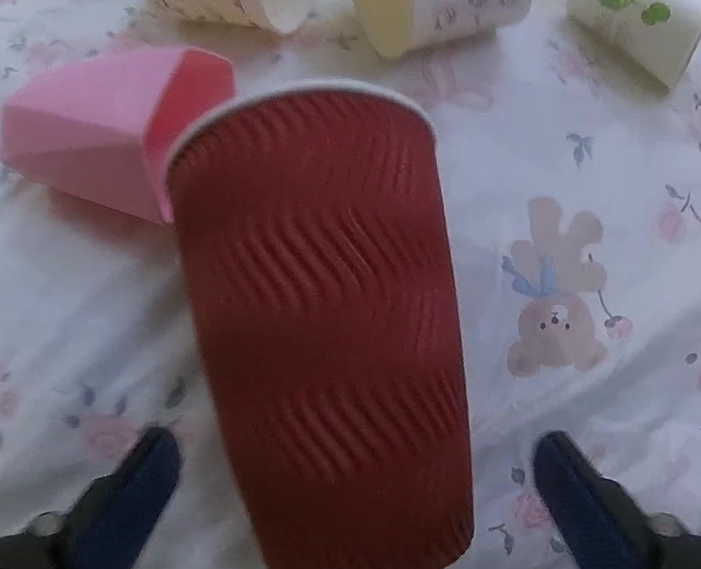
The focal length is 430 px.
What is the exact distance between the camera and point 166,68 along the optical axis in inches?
4.46

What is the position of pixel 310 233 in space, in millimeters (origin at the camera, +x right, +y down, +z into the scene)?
(-8, -11, 90)

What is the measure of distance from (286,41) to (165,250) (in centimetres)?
11.8

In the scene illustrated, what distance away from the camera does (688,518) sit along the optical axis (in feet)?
0.41

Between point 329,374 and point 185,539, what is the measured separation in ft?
0.32

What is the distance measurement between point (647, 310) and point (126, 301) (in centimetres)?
21.8

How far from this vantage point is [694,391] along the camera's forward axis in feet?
0.49

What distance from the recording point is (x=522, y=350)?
6.06 inches

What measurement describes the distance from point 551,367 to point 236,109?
0.14 metres

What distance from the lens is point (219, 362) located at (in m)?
0.10

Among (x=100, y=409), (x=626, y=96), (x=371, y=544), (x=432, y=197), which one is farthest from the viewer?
(x=626, y=96)

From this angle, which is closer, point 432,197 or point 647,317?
point 432,197

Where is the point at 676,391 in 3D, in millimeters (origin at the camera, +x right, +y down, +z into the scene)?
(145, 45, 148)

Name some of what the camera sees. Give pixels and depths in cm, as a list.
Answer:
- red ribbed paper cup (325, 345): 8.9 cm
- pink faceted cup (100, 142): 11.5 cm
- floral bedsheet (669, 254): 16.8 cm

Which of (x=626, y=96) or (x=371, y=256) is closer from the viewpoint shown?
(x=371, y=256)

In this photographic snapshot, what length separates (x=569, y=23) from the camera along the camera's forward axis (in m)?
0.20

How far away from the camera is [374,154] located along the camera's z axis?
9.6 centimetres

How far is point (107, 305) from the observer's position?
0.15 m
